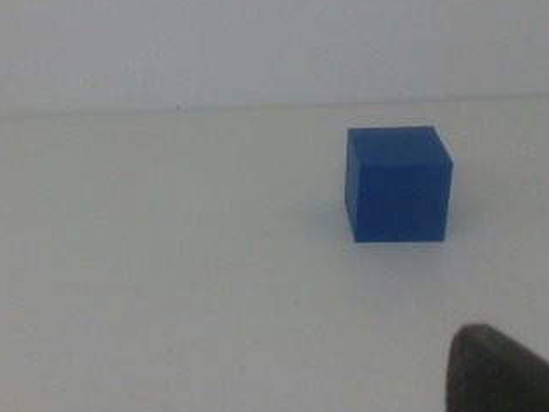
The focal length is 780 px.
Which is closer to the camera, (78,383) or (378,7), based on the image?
(78,383)

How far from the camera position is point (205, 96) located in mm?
639

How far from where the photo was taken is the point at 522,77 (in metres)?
0.649

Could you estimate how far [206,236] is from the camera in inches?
18.79

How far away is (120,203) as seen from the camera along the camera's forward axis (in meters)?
0.515

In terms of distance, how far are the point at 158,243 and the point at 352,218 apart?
0.386 feet

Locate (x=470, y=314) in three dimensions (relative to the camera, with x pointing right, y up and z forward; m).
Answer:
(0.098, -0.055, 0.412)

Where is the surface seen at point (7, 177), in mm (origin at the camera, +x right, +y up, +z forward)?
(-193, 21, 552)

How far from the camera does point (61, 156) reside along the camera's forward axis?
581 millimetres

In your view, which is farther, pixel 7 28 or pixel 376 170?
pixel 7 28

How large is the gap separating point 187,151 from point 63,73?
131mm

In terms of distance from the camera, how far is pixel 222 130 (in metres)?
0.616

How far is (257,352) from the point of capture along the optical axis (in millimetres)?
385

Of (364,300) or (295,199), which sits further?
(295,199)

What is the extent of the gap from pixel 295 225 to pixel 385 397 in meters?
0.153

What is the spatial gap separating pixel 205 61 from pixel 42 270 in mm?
248

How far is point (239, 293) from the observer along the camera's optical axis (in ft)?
1.399
